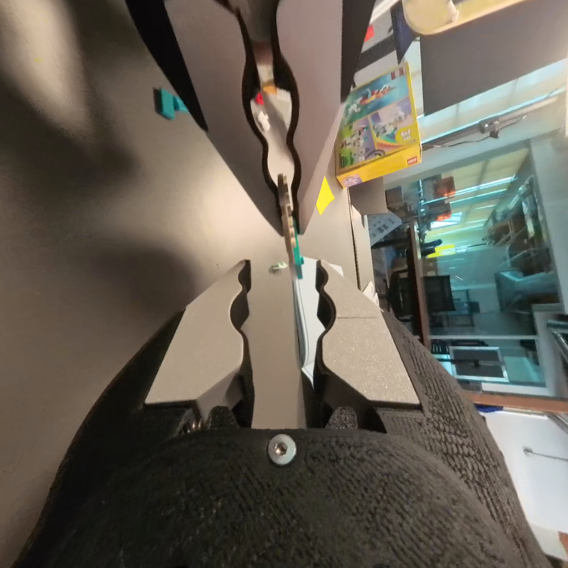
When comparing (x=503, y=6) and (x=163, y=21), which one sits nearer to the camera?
(x=163, y=21)

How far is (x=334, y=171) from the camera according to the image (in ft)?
1.484

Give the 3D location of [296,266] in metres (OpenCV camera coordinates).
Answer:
(0.007, -0.009, 0.128)

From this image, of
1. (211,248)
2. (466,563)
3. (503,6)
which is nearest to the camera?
(466,563)

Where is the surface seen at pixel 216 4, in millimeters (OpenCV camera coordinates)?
(-24, -100, 86)

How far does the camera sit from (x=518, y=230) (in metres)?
4.941

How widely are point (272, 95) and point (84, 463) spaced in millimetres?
348

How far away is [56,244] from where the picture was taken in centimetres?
10.0

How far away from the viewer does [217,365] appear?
7.3cm

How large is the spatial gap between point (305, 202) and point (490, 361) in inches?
86.47

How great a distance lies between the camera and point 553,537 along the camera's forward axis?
172.24 inches

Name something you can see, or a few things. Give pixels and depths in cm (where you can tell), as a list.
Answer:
- yellow lego box [378, 129]: 42.8 cm
- plate [287, 215]: 12.0 cm
- teal brick [166, 103]: 15.0 cm
- yellow note [322, 195]

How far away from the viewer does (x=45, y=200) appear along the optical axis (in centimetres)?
9.9

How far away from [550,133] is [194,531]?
6.159 meters

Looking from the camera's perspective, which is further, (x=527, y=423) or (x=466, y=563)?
(x=527, y=423)

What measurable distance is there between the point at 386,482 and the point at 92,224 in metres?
0.144

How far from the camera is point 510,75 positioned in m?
1.610

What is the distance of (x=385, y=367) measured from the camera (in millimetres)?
72
